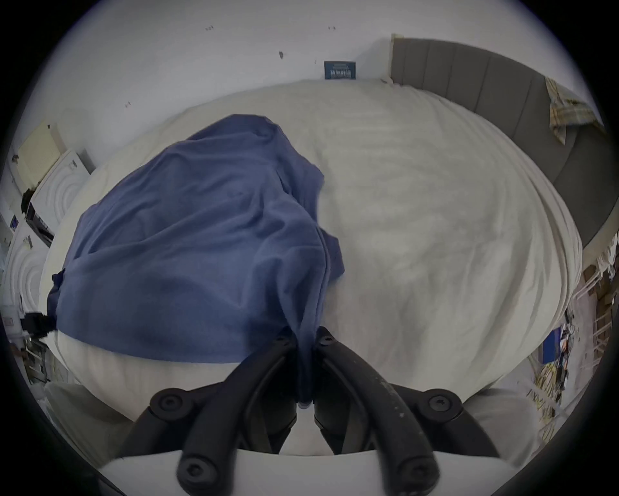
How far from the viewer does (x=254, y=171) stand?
202mm

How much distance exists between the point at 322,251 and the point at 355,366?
84mm

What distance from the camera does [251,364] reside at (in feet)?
0.217

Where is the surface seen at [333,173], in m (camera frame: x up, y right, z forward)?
(0.086, 0.027, 0.197)

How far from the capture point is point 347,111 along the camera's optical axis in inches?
11.79

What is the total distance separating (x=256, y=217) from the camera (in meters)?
0.161

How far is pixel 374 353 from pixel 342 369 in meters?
0.053

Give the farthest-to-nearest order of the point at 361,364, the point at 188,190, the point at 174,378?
the point at 188,190
the point at 174,378
the point at 361,364

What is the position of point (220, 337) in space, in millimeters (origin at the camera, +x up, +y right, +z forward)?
(-66, -66, 114)

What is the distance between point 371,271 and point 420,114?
41.5 cm

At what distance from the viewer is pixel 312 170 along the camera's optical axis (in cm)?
19.1

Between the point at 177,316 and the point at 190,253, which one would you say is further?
the point at 190,253

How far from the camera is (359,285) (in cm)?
12.9

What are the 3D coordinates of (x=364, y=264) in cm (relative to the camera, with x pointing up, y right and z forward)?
(-1.3, 4.2, 13.7)

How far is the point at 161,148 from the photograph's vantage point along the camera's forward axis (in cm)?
32.2

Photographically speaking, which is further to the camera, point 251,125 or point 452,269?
point 251,125

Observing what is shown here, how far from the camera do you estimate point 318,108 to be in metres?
0.319

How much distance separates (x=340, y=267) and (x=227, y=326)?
9.6cm

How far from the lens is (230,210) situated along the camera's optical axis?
0.170 meters

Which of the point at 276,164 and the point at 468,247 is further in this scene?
the point at 276,164

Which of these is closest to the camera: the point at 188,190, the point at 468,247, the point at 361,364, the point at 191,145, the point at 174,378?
the point at 361,364

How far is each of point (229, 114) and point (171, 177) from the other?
0.287 meters

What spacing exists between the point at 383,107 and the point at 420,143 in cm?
17.5
